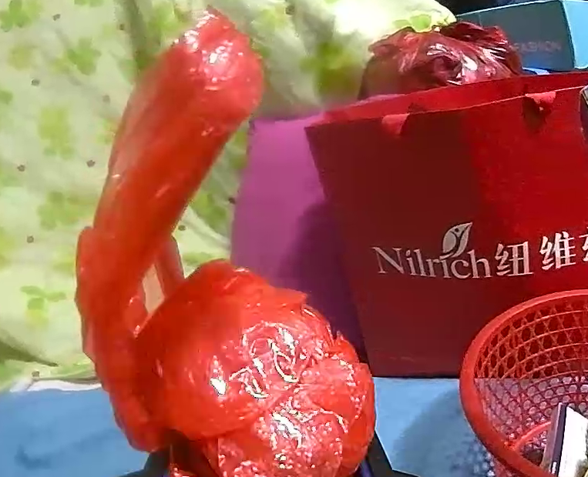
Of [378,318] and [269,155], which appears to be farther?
[269,155]

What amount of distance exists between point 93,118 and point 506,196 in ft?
3.21

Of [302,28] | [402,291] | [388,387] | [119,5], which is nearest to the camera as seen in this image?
[402,291]

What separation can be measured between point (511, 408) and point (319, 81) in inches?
23.97

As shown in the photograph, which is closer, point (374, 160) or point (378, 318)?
point (374, 160)

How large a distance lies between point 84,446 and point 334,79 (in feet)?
2.35

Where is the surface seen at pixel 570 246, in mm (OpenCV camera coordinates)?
(265, -2, 399)

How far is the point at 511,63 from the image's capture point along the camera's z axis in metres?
0.58

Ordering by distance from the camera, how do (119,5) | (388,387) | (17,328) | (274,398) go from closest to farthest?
1. (274,398)
2. (388,387)
3. (17,328)
4. (119,5)

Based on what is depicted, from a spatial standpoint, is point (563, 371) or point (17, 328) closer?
point (563, 371)

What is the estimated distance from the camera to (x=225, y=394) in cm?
7.6

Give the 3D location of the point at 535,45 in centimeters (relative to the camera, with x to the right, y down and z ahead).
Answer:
(37.0, -31.0, 61.8)

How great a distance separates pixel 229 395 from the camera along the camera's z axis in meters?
0.08

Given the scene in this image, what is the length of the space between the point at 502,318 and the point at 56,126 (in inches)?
41.38

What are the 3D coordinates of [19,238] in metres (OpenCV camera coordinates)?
(-0.645, -0.019, 0.988)

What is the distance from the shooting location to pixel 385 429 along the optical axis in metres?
0.49

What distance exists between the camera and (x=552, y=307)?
39.7cm

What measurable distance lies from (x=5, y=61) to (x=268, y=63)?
69.4 cm

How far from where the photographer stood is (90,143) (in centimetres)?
106.0

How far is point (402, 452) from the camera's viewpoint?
0.45m

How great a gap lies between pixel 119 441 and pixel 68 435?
0.391 ft

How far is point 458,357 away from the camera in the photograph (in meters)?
0.51

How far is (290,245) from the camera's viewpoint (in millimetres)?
652
